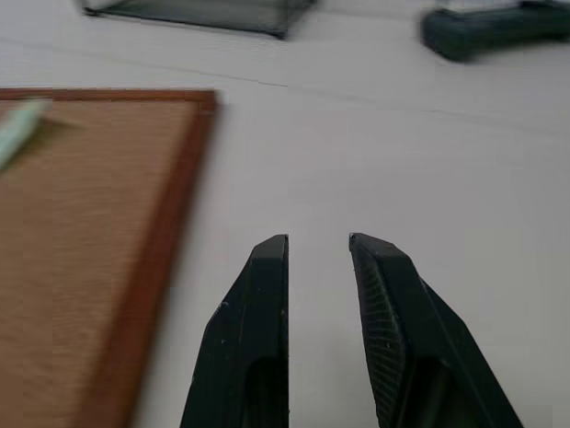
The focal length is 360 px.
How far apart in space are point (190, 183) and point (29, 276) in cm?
9.9

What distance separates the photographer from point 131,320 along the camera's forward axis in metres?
0.16

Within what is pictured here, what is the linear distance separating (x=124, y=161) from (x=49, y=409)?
0.16m

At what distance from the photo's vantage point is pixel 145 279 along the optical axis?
0.575 feet

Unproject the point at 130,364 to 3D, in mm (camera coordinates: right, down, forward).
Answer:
(-63, 61, 145)

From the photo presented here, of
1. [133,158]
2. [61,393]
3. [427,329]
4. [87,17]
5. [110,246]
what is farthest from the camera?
[87,17]

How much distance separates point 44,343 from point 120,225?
7.2cm

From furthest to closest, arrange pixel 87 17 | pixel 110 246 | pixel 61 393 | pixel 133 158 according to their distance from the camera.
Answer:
pixel 87 17 > pixel 133 158 > pixel 110 246 > pixel 61 393

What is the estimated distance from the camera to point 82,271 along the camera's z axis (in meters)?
0.18

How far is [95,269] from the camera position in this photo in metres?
0.18

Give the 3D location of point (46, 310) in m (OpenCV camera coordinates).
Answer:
(-0.109, 0.044, 0.163)

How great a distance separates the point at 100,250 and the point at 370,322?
161 millimetres

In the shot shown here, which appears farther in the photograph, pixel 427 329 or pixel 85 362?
pixel 85 362

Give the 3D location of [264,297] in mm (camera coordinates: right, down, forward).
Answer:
(-4, 15, 67)

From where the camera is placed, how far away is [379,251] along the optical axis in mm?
80

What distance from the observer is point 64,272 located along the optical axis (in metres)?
0.18

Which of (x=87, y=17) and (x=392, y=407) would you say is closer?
(x=392, y=407)

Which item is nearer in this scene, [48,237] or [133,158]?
[48,237]

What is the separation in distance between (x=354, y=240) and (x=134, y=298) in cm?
11.9

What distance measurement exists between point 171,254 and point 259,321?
135 mm

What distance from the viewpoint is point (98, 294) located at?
0.555 ft

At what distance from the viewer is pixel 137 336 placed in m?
0.15

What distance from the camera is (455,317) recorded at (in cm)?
6.5
